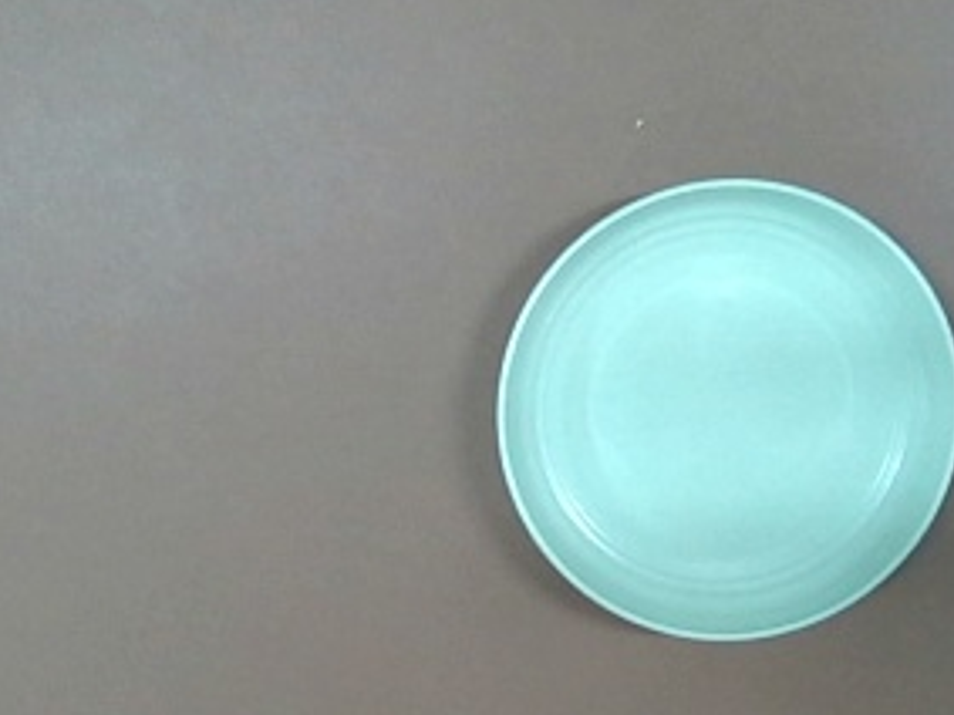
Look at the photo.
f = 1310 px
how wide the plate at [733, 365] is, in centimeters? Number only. 18.4
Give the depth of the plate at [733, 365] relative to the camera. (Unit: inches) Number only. 20.9
